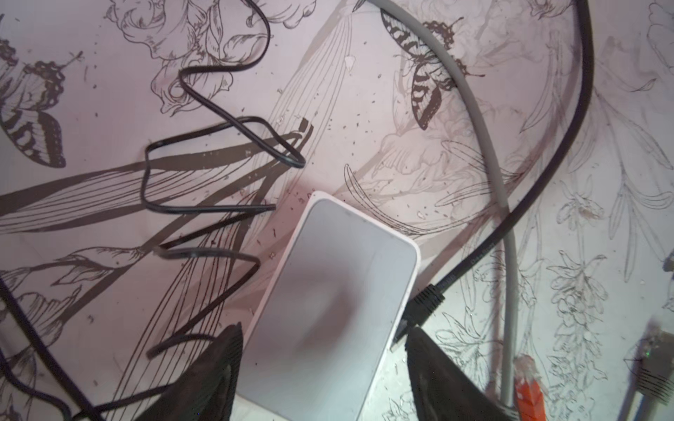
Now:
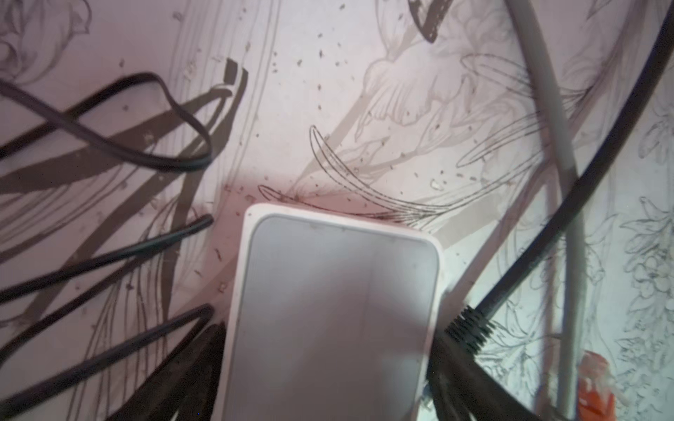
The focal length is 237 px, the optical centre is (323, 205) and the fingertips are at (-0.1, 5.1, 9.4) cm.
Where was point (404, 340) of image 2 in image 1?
[388, 298]
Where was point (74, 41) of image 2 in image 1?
[220, 93]
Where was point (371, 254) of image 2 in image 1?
[377, 242]
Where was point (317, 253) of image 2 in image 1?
[345, 230]
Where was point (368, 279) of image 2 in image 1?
[371, 257]
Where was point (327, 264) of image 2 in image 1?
[349, 241]
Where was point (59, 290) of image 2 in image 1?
[173, 231]
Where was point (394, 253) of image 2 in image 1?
[390, 246]
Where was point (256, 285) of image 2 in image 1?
[305, 237]
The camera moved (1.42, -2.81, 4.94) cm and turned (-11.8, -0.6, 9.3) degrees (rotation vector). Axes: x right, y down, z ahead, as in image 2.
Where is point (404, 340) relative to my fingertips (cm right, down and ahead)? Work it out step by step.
Same point in image 1: (388, 298)
Lens distortion: small
Corrected for the turn = (388, 298) rotated by (11.8, 0.6, -9.3) degrees = (397, 235)
Shift in y = 235 - 340 = -105 px
Pixels from centre = 235 - 205 = 30 px
Depth = (focal length × move down - pixels from centre × move ahead) / shift = (237 × (-2.81) - 30 × 4.94) / (-105) = (-665.97 - 148.2) / (-105) = -814.17 / (-105) = 7.8 cm
Right of the camera ≈ 2.6 cm
Down from the camera ≈ 4.1 cm
Offset = (right, down, depth) - fingertips = (2.6, 4.1, 7.8) - (-0.1, 5.1, 9.4) = (2.7, -1.0, -1.6) cm
Between the fingers? maybe
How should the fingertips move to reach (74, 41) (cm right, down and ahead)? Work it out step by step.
Same point in image 1: (220, 93)
Lens distortion: small
Corrected for the turn = (220, 93) rotated by (11.8, 0.6, -9.3) degrees = (188, 48)
Shift in x = 188 - 74 = 114 px
Pixels from centre = 188 - 323 = -135 px
Depth = (focal length × move right - pixels from centre × move ahead) / shift = (237 × 1.42 - (-135) × 4.94) / 114 = (336.54 - (-666.9)) / 114 = 1003.44 / 114 = 8.8 cm
Right of the camera ≈ -9.2 cm
Down from the camera ≈ -5.7 cm
Offset = (right, down, depth) - fingertips = (-9.2, -5.7, 8.8) - (-0.1, 5.1, 9.4) = (-9.1, -10.8, -0.6) cm
Between the fingers? no
